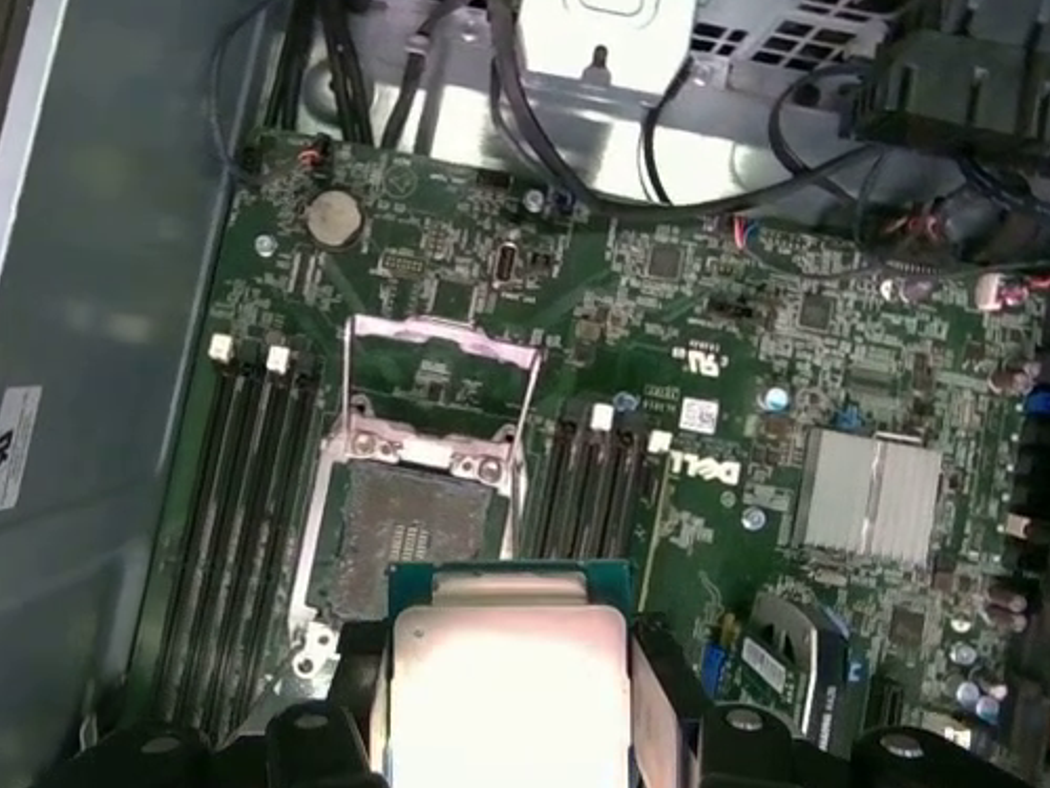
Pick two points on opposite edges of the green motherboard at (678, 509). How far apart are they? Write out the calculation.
True size ≈ 30.0 cm
Endpoints: (180, 423), (995, 565)
Size in the image = sqrt((995 - 180)^2 + (565 - 423)^2) = 827 px
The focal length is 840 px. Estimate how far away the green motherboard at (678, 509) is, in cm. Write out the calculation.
Depth = focal length * true size / size in the image = 840 * 30.0 / 827 = 30.5 cm
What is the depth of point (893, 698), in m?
0.291
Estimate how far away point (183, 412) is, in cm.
30.4
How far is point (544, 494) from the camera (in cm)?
29.8
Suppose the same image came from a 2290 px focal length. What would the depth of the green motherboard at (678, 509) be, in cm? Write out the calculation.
Depth = focal length * true size / size in the image = 2290 * 30.0 / 827 = 83.1 cm
